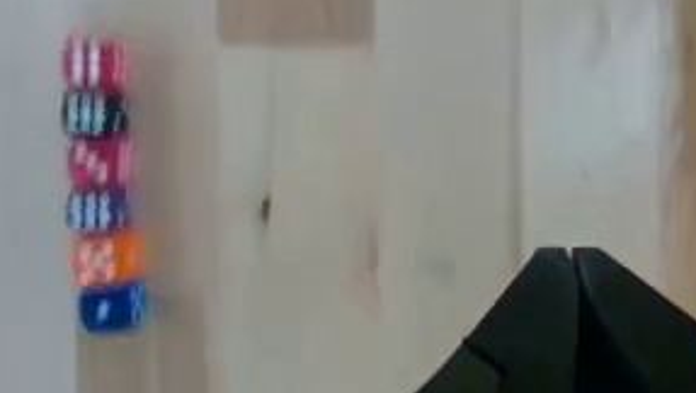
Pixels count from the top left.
What's the camera depth reading for the surface at x=10, y=1?
1: 13.6 centimetres 2: 7.4 centimetres 3: 4.0 centimetres 4: 24.9 centimetres
Answer: 4
What's the 3D distance the surface at x=100, y=221 to the surface at x=447, y=107?
1: 7.0 centimetres 2: 10.4 centimetres
Answer: 2
Estimate the distance from the camera to the surface at x=139, y=306.
1: 51.2 centimetres 2: 106.4 centimetres 3: 221.2 centimetres 4: 24.6 centimetres
Answer: 4
In this photo, does the surface at x=624, y=139 lie less than 50 centimetres from the point the shot was taken from?
1: No 2: Yes
Answer: 2
please estimate depth for the surface at x=8, y=384
1: 45.2 centimetres 2: 25.8 centimetres 3: 8.4 centimetres 4: 14.7 centimetres
Answer: 2
what's the real distance the surface at x=139, y=306 to the surface at x=52, y=137
1: 3.1 centimetres 2: 5.6 centimetres 3: 10.3 centimetres 4: 1.7 centimetres
Answer: 2
The surface at x=52, y=137 — depth?
1: 25.1 centimetres 2: 12.8 centimetres
Answer: 1
